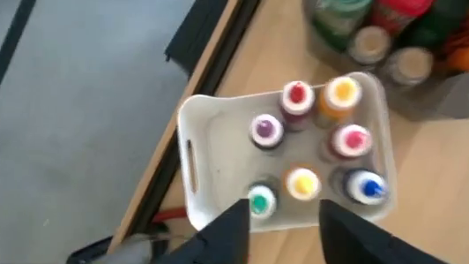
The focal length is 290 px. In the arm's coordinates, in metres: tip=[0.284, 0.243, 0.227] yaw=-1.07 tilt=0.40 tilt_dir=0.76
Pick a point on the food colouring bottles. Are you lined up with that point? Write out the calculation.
Food colouring bottles: at (303, 184)
Spot straight below the gripper: (287, 190)
Gap right in the image ≈ 0.013 m
Gap up in the image ≈ 0.005 m
Image right, in the arm's axes = (cos(yaw), sin(yaw)) = (cos(-1.07), sin(-1.07)) = (0.480, -0.877)
Image up, in the arm's axes = (-sin(yaw), cos(yaw)) = (0.877, 0.480)
Move = gap right × image right + gap up × image up = 0.013 × (0.480, -0.877) + 0.005 × (0.877, 0.480) = (0.011, -0.009) m
Goal = tip + move = (0.284, 0.243) + (0.011, -0.009) = (0.295, 0.234) m
Length of the move = √(0.011² + (-0.009)²) = 0.014 m
Lined up (within 0.02 m)? 0.014 < 0.02, so yes
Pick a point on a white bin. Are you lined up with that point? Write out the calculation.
White bin: at (219, 159)
Spot straight below the gripper: (287, 190)
Gap right in the image ≈ -0.082 m
Gap up in the image ≈ 0.031 m
Image right, in the arm's axes = (cos(yaw), sin(yaw)) = (cos(-1.07), sin(-1.07)) = (0.480, -0.877)
Image up, in the arm's axes = (-sin(yaw), cos(yaw)) = (0.877, 0.480)
Move = gap right × image right + gap up × image up = -0.082 × (0.480, -0.877) + 0.031 × (0.877, 0.480) = (-0.012, 0.087) m
Goal = tip + move = (0.284, 0.243) + (-0.012, 0.087) = (0.272, 0.330) m
Length of the move = √((-0.012)² + 0.087²) = 0.088 m
Lined up (within 0.02 m)? 0.088 ≥ 0.02, so no
